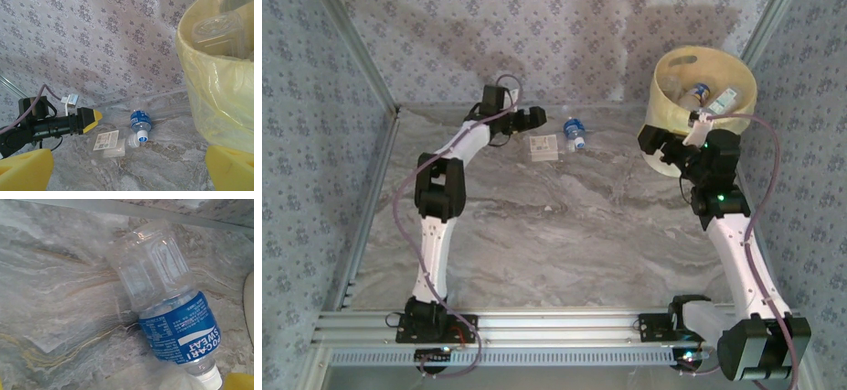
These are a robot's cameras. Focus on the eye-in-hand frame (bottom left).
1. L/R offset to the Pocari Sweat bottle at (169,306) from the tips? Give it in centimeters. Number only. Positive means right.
5
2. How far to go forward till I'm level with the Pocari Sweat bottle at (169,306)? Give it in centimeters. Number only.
10
